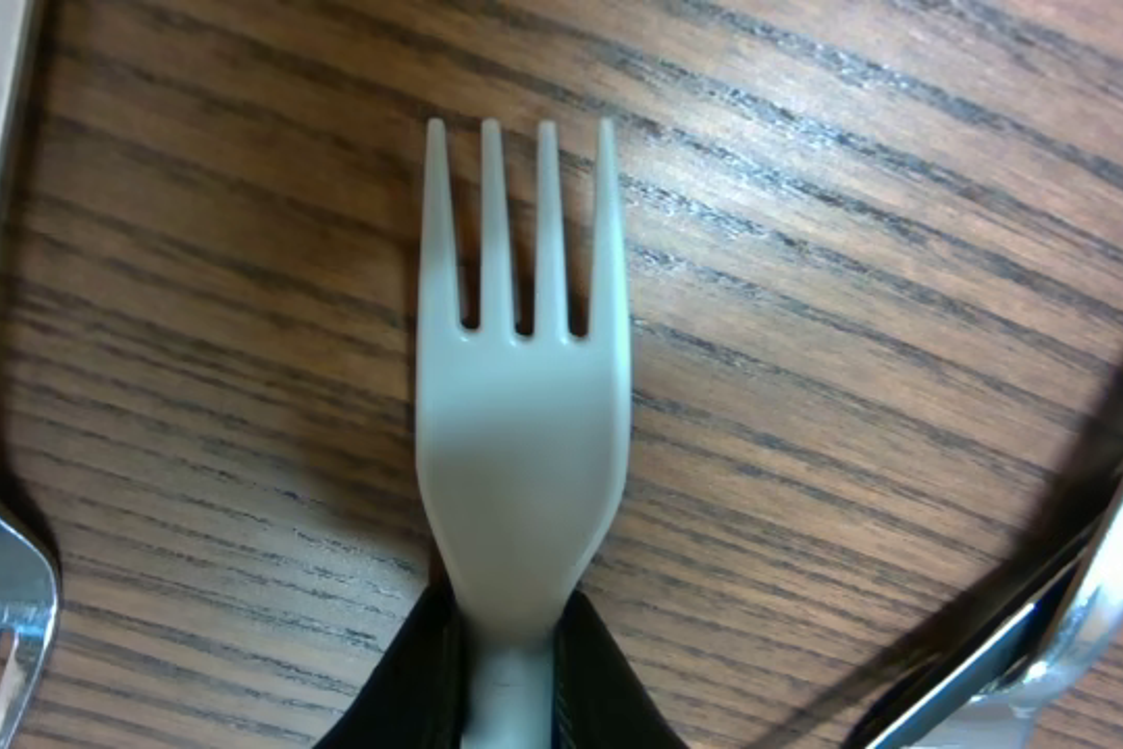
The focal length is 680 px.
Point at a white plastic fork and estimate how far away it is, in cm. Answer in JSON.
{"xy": [520, 394], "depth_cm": 8.1}
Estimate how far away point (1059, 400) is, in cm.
8.7
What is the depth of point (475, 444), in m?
0.08
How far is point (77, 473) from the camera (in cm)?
8.8
